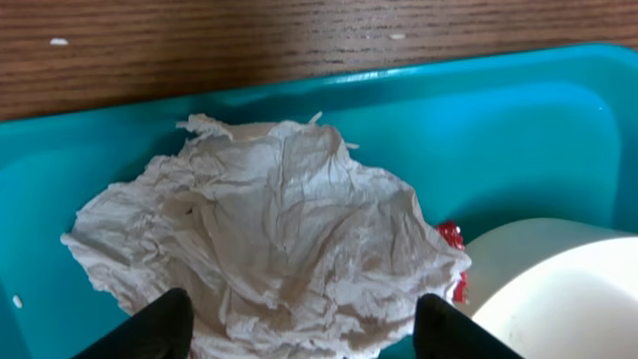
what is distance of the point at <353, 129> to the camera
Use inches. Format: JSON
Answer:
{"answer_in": 6.0}
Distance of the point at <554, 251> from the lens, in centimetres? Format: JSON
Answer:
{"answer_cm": 12.6}
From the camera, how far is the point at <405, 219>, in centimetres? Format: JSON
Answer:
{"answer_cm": 10.6}
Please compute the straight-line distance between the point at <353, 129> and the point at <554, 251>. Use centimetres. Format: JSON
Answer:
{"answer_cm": 8.1}
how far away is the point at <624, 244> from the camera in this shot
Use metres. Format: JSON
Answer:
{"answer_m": 0.122}
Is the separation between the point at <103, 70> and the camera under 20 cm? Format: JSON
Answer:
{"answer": true}
